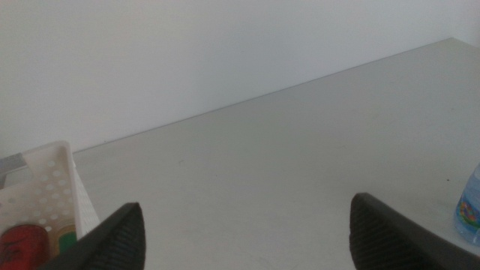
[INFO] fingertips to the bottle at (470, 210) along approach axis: 22.9 centimetres
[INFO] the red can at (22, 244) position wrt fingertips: left 26.7 centimetres; down 19.9 centimetres; forward 23.8 centimetres
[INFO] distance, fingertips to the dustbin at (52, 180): 39.5 centimetres
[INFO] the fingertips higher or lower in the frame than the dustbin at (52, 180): lower
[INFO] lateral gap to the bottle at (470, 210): right 25.8 centimetres
